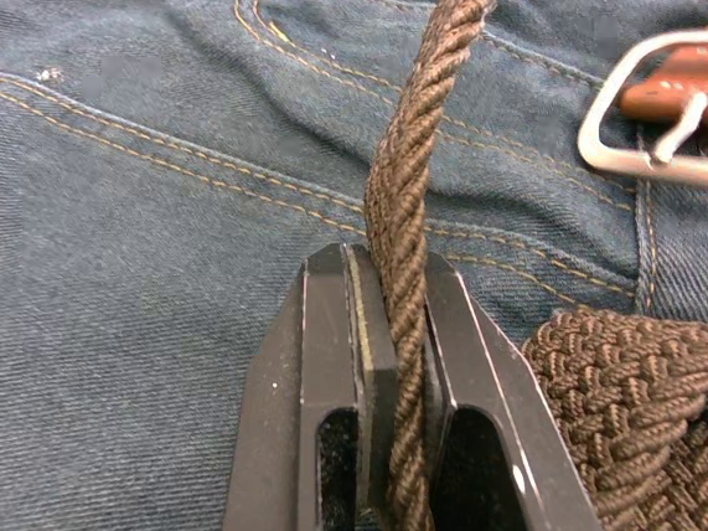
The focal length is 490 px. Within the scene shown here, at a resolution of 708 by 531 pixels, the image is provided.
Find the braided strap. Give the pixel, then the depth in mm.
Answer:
[418,209], 68 mm

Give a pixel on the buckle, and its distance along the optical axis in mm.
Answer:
[682,133], 110 mm

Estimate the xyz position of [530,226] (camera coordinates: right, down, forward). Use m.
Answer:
(0.038, -0.009, 0.107)

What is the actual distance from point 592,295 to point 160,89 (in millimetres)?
123

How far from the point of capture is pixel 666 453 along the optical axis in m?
0.07

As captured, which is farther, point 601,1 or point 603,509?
point 601,1

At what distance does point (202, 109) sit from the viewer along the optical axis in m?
0.13

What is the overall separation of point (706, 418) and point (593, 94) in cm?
9.0

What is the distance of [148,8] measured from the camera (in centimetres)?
15.5

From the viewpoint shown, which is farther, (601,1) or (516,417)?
(601,1)

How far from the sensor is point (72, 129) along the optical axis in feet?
0.42

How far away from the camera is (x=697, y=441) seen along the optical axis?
0.261ft

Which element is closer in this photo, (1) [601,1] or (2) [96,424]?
(2) [96,424]

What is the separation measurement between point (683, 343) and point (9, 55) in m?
0.19

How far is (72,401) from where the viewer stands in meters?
0.09

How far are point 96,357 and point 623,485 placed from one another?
0.311ft

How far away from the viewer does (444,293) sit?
0.227ft

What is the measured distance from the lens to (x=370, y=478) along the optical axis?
61 millimetres

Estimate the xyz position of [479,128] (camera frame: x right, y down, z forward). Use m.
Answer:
(0.032, -0.035, 0.125)
